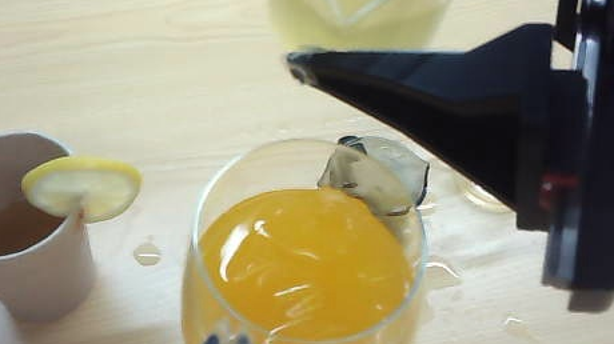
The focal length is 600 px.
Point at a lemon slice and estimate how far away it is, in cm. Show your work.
Pixel: (83, 184)
Endpoints: (22, 189), (139, 189)
Span in the image = 139 - 22 = 117 px
Actual span ≈ 5.3 cm
Depth = focal length · actual span / span in the image = 600 · 5.3 / 117 = 27.2 cm
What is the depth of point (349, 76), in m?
0.178
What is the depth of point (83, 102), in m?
0.462
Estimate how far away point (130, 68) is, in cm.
48.8
